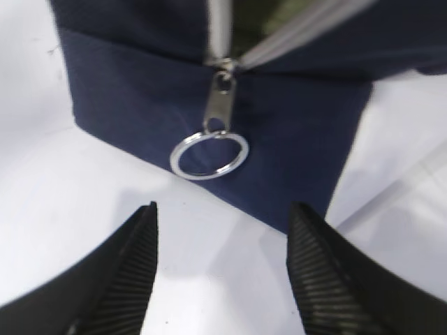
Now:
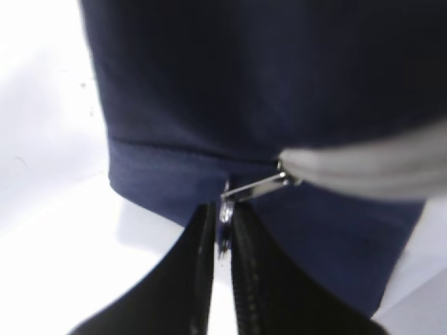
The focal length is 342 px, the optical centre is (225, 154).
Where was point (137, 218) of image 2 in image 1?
[109, 167]
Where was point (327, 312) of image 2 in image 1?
on the gripper
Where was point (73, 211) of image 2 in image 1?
[48, 161]
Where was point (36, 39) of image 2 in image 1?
[12, 10]
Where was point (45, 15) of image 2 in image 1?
out of view
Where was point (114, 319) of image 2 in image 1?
on the gripper
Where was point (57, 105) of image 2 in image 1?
[32, 69]
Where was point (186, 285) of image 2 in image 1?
on the gripper
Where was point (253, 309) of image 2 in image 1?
on the gripper
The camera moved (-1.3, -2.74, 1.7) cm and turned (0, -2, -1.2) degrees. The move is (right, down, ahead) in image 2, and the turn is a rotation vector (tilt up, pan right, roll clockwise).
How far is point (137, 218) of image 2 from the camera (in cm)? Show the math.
Match in image 1: (109, 167)
Lens distortion: small
Without the rotation = (109, 167) rotated by (0, 2, 1.2) degrees = (122, 165)
Parallax in y = 165 - 218 = -53 px
Pixels from centre = 165 - 154 = 11 px
Depth = (focal length * move down - pixels from centre * move ahead) / parallax = (342 * (-2.74) - 11 * 1.7) / (-53) = (-937.08 - 18.7) / (-53) = -955.78 / (-53) = 18.0 cm
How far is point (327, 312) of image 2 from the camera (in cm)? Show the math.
Match in image 1: it moves with the camera, so can't triangulate
Depth by eye ~ 6.2 cm
